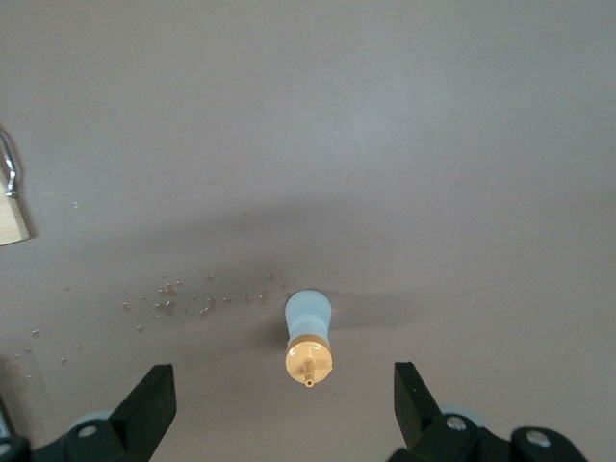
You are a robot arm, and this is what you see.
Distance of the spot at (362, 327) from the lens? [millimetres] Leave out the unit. 583
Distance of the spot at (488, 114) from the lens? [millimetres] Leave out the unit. 527
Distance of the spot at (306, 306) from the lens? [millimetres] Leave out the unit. 523
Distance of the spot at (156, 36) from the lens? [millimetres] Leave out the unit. 505
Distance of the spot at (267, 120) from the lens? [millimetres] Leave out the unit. 526
